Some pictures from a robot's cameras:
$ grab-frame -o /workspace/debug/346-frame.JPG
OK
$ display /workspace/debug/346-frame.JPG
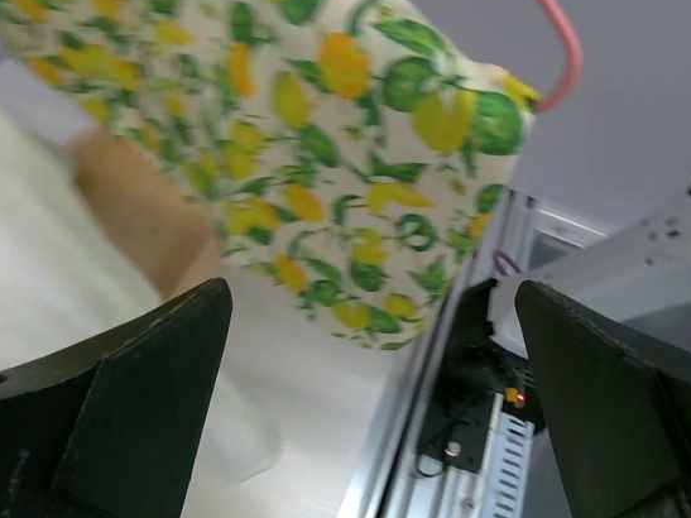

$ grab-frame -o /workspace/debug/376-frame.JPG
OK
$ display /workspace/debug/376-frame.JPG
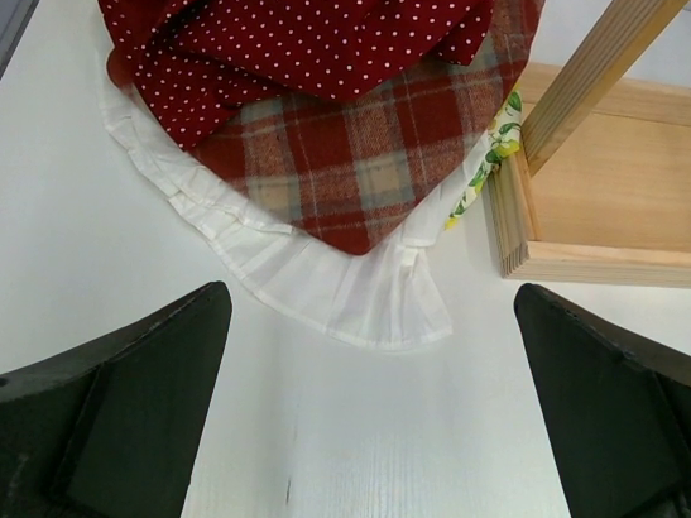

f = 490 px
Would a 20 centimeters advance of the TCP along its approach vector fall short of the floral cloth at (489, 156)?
yes
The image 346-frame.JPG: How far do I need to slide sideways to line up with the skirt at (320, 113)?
left 2.4 centimeters
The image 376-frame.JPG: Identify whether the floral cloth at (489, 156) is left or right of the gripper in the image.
right
